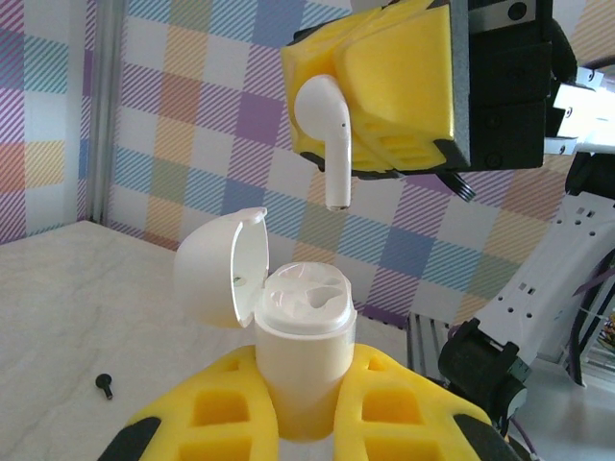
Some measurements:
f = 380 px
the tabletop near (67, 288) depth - 57.1 cm.
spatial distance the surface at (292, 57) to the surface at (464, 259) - 70.3 cm.
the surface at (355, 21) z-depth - 12.0 cm.
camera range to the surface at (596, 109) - 24.1 cm.
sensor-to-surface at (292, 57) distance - 10.5 cm.
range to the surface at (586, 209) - 40.3 cm.
